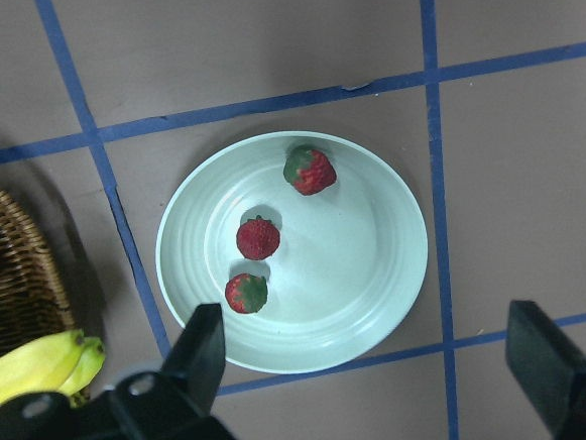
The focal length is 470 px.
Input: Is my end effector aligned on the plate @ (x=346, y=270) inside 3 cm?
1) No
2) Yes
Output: 1
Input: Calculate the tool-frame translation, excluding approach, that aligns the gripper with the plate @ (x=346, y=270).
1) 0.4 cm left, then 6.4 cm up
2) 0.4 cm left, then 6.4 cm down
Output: 2
